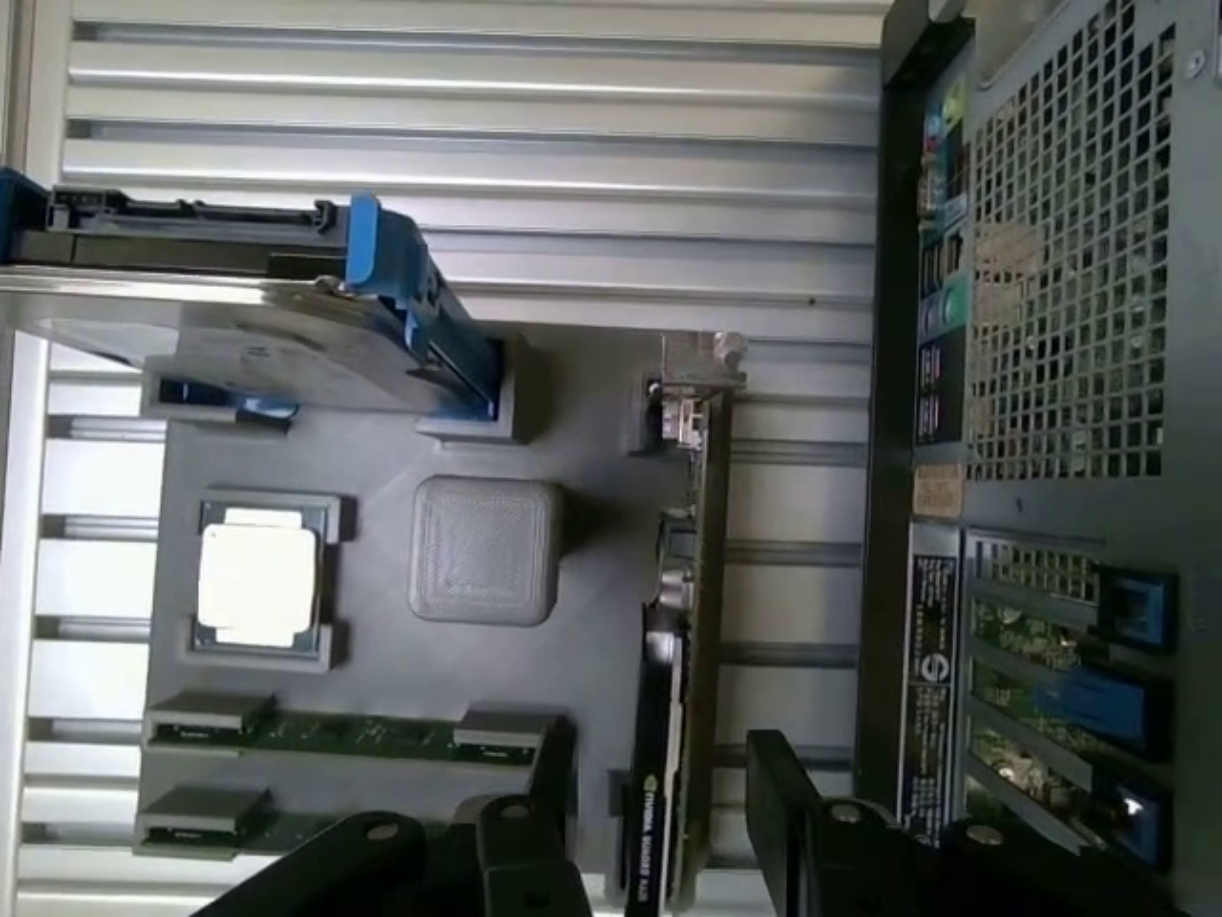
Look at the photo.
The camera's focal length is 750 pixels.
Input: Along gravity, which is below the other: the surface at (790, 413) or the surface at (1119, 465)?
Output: The surface at (790, 413)
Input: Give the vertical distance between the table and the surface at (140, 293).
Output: 6.1 in
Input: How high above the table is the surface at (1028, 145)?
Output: 3.6 in
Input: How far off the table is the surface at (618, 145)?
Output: 0.0 in
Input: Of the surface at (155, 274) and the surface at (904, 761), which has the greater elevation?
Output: The surface at (155, 274)
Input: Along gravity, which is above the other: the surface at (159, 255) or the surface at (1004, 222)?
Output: The surface at (159, 255)
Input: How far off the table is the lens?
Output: 11.7 in
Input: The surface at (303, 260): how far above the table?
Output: 6.2 in
